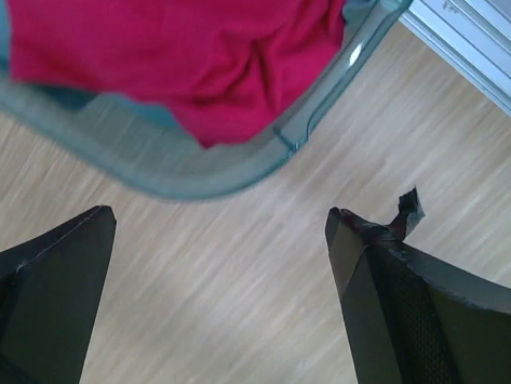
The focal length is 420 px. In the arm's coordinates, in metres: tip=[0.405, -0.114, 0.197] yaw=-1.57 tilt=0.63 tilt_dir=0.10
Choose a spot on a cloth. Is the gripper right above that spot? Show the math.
Cloth: pixel (204, 13)
Where the gripper would land: (234, 158)
Gap right in the image ≈ -0.014 m
Gap up in the image ≈ 0.077 m
Image right, in the arm's axes = (cos(yaw), sin(yaw)) = (cos(-1.57), sin(-1.57)) = (0.001, -1.000)
Image up, in the arm's axes = (-sin(yaw), cos(yaw)) = (1.000, 0.001)
Move = gap right × image right + gap up × image up = -0.014 × (0.001, -1.000) + 0.077 × (1.000, 0.001) = (0.077, 0.014) m
Target = tip + move = (0.405, -0.114) + (0.077, 0.014) = (0.482, -0.100) m
Length of the move = √(0.077² + 0.014²) = 0.078 m
Lined up (within 0.02 m)? 0.078 ≥ 0.02, so no
